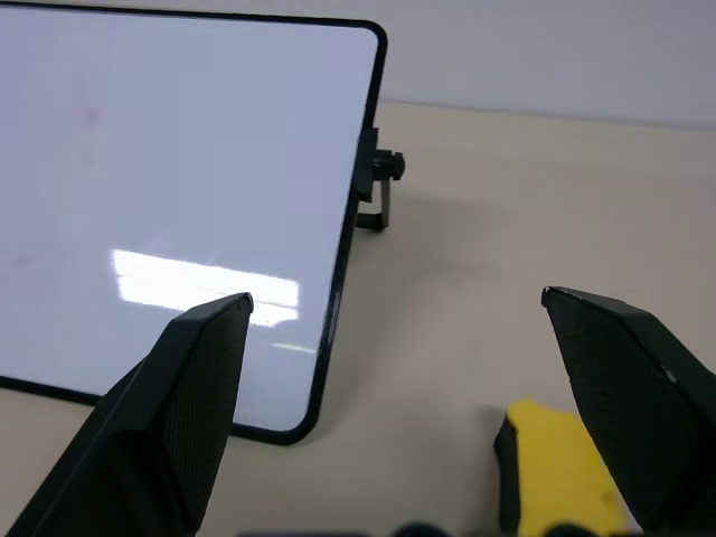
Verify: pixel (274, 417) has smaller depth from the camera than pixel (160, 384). no
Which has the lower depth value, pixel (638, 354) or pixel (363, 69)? pixel (638, 354)
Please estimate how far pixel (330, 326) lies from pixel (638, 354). approx. 13.1 cm
